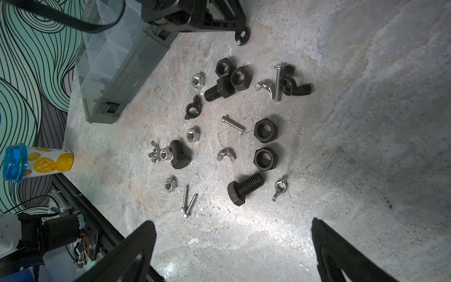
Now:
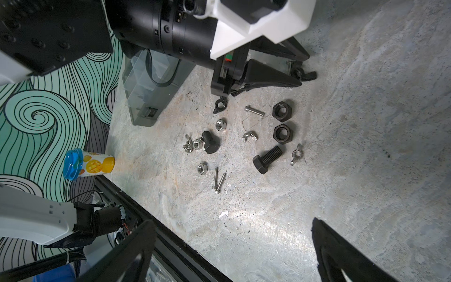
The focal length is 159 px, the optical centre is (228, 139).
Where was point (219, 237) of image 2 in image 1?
[188, 266]
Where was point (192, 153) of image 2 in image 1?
[159, 164]
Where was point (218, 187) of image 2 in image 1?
[188, 209]
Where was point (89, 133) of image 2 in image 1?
[40, 122]
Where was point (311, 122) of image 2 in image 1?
[300, 149]
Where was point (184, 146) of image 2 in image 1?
[150, 155]
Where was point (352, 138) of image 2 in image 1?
[348, 176]
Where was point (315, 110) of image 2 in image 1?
[306, 134]
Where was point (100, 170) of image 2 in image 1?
[54, 169]
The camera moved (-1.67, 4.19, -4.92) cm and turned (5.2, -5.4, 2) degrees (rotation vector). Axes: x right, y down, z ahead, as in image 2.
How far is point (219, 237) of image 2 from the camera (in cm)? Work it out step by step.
In image 1: (188, 266)
Lens distortion: small, but non-square pixels can throw off triangulation
Estimated depth ≈ 27.0 cm
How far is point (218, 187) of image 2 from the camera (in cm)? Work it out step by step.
In image 1: (188, 209)
Lens distortion: small
With the camera's turn undone = (188, 209) rotated by (-5.2, 5.4, -2) degrees = (205, 227)
Shift in y = 227 − 187 = 40 px
Pixels from centre = 227 − 139 = 88 px
Depth = (focal length × move down − pixels from centre × move ahead) ÷ shift = (159 × 4.19 − 88 × (-4.92)) ÷ 40 = (666.21 − (-432.96)) ÷ 40 = 1099.17 ÷ 40 = 27.5 cm
